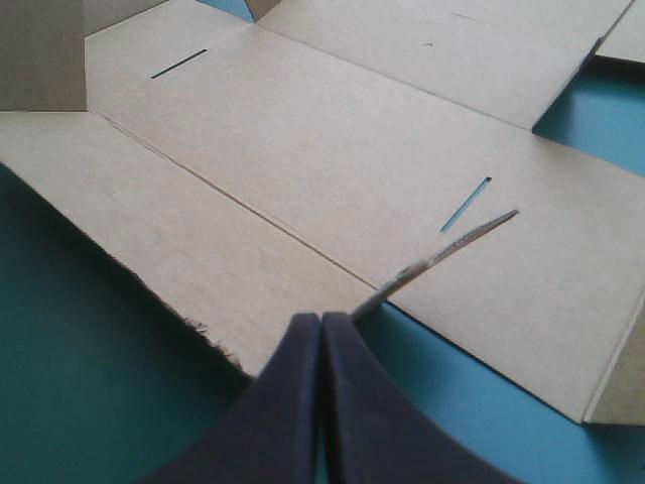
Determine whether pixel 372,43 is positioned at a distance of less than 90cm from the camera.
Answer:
yes
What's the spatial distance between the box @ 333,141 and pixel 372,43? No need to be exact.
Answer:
Going straight from the box @ 333,141 to pixel 372,43 covers 15cm.
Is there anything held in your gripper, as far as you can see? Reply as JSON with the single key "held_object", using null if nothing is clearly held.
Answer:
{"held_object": null}
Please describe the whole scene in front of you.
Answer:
A flat piece of brown cardboard with fold lines, slots and several flaps lies on a blue-green surface. Some of the flaps are sticking up, so it looks like an unfolded or partly folded box. Dark gripper fingers reach in from the bottom of the view.
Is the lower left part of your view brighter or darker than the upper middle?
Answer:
Darker
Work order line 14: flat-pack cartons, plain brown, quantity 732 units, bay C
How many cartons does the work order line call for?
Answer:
732 units
